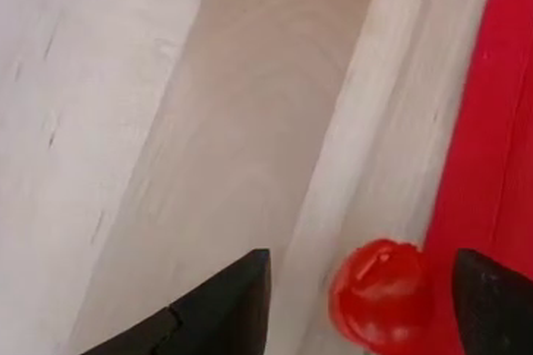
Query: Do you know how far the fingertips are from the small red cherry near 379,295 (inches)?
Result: 0.3 inches
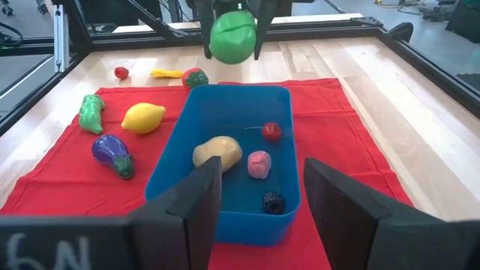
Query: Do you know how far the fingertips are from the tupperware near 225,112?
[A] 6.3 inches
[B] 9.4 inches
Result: [B] 9.4 inches
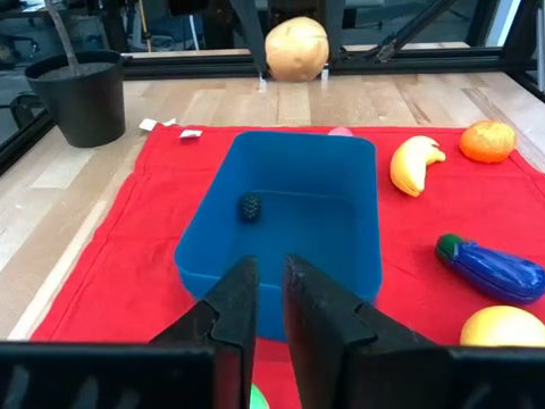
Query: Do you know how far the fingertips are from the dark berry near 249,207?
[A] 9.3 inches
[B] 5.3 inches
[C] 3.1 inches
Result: [A] 9.3 inches
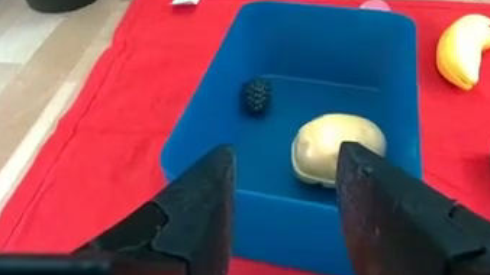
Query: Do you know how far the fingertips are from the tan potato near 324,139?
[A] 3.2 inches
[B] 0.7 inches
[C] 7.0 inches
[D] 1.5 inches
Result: [C] 7.0 inches
